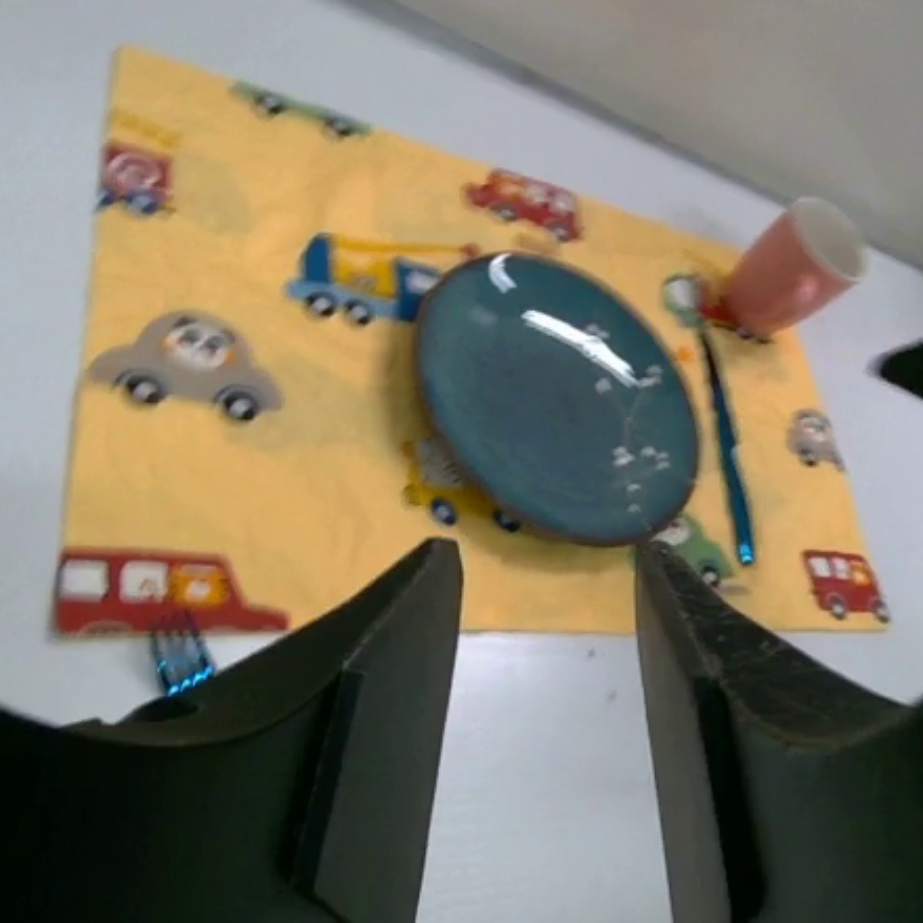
tool tip to the plate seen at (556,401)	39.7 cm
